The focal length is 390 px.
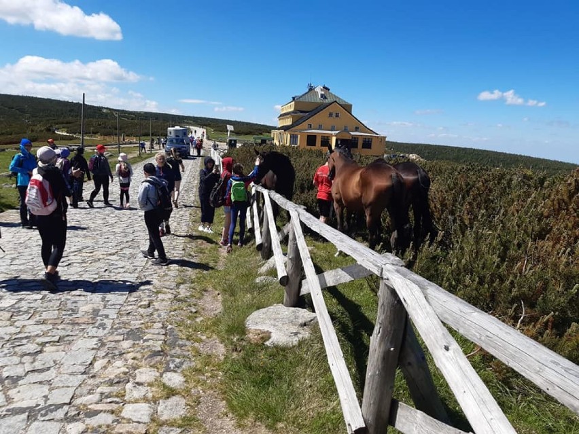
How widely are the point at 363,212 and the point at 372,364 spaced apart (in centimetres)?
607

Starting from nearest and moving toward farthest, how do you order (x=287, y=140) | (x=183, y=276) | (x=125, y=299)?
(x=125, y=299)
(x=183, y=276)
(x=287, y=140)

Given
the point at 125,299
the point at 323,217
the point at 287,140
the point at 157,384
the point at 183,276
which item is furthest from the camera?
the point at 287,140

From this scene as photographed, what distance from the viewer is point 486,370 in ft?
12.0

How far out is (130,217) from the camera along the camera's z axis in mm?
11711

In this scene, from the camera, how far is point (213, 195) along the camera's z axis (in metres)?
8.58

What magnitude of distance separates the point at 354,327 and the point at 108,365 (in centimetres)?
268

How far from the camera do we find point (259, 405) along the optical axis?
131 inches

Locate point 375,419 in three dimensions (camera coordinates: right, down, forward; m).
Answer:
(0.58, 1.36, 2.59)

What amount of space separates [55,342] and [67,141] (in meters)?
56.1

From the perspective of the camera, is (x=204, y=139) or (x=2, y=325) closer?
(x=2, y=325)

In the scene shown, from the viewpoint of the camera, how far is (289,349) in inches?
159

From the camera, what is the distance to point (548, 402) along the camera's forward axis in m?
3.22

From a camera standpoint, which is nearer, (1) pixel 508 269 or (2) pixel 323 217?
(1) pixel 508 269

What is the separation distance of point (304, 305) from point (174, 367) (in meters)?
1.74

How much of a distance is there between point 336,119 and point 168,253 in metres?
51.1

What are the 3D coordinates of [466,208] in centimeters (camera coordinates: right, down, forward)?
(317, -16, 690)

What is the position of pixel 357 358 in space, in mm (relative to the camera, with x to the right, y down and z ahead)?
(677, 1408, 3826)

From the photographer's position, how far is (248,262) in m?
7.51

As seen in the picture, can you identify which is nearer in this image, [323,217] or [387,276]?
[387,276]

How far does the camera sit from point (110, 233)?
948 cm

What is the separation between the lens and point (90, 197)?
13.7m

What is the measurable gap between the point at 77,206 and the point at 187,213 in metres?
3.57
